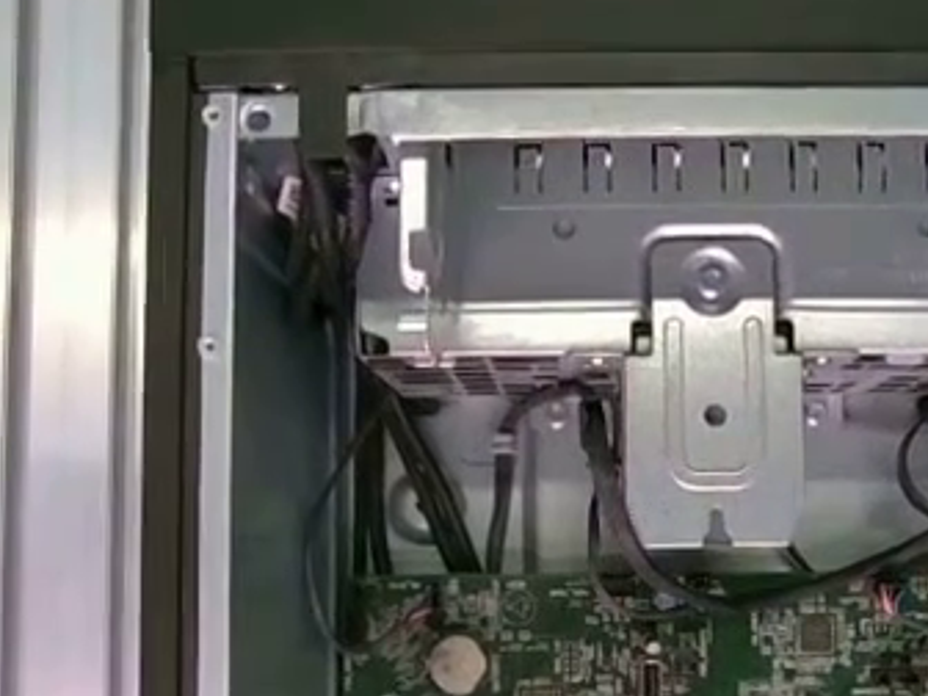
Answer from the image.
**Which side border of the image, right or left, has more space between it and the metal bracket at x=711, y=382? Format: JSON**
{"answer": "left"}

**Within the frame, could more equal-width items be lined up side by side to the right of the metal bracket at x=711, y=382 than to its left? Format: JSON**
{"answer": "no"}

